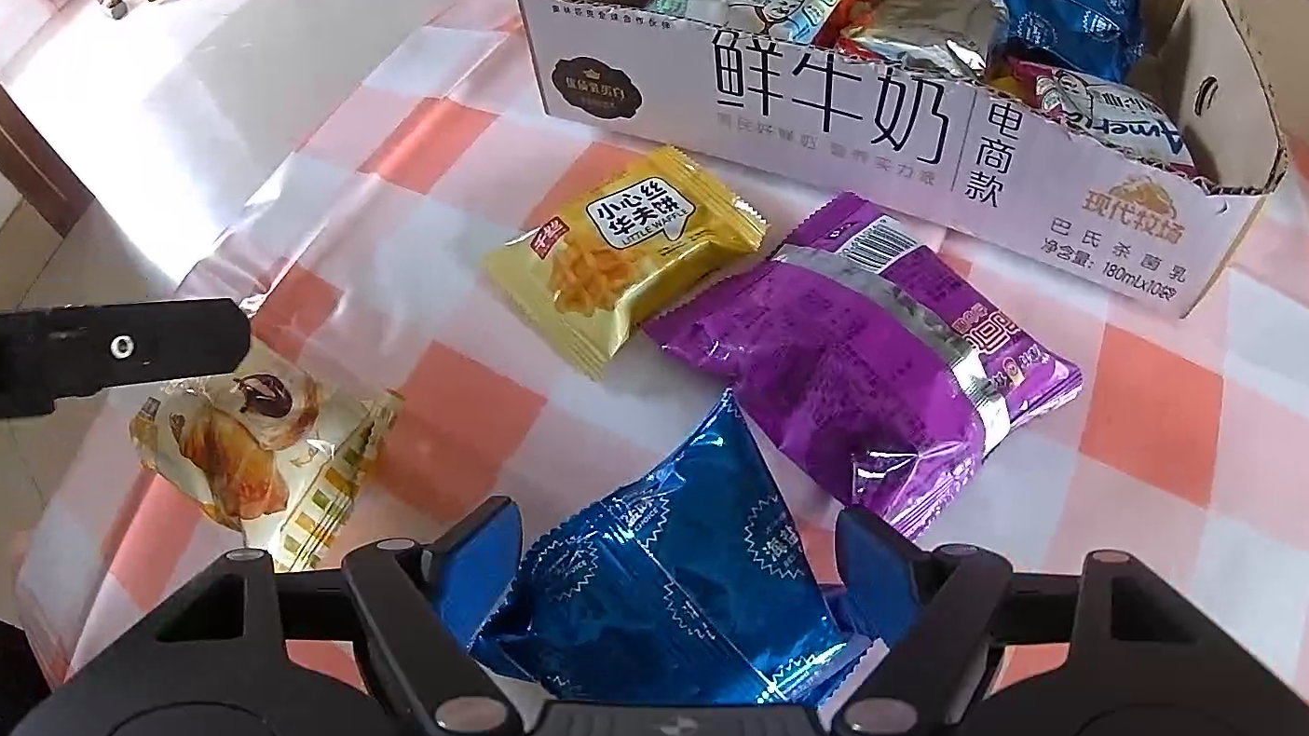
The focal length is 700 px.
Prompt: If the picture loses rows of pixels from its top, does the blue foil packet at x=680, y=592 outlast the purple packet at x=871, y=358?
Response: Yes

Prompt: If image x increased to the left instead, would the x of the yellow waffle packet at x=620, y=262 minus the x of the purple packet at x=871, y=358 be negative or positive?
Response: Positive

Prompt: If air were blown at the orange-and-white checked cloth at x=1237, y=423 from the photo's middle outward, which way would the orange-and-white checked cloth at x=1237, y=423 be pushed, left or right?
Response: Right

Prompt: If y counts upward from the bottom of the image, does min(y of the purple packet at x=871, y=358, y of the blue foil packet at x=680, y=592) equal the y of the purple packet at x=871, y=358?
Response: No

Prompt: Would swinging the camera right bring the orange-and-white checked cloth at x=1237, y=423 closer to the middle of the image?
Response: Yes

Prompt: To keep a tool well away from the yellow waffle packet at x=620, y=262, on which side of the purple packet at x=871, y=358 should it wait, right or left in the image?
Response: Right

